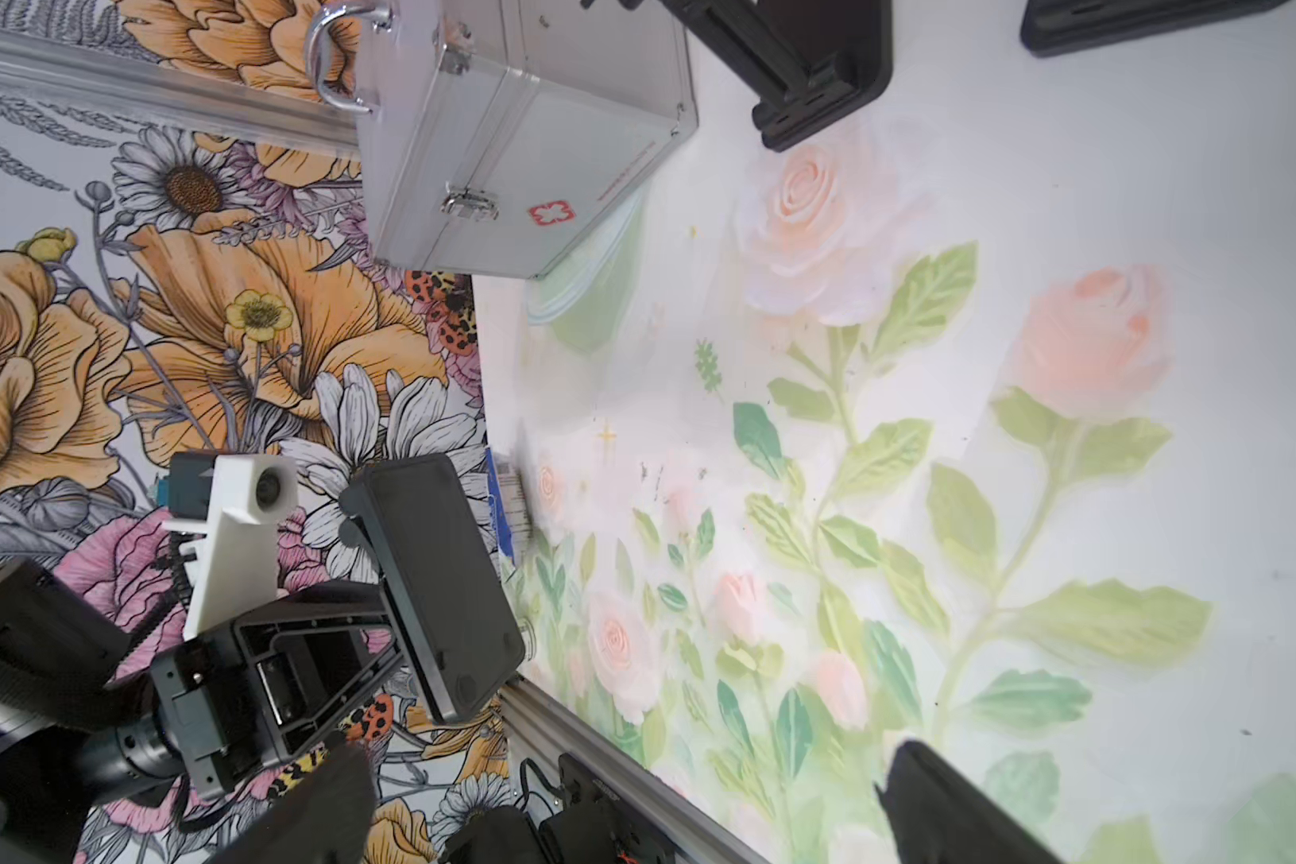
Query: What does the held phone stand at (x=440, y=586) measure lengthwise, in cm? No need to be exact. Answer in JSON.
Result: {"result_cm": 11}
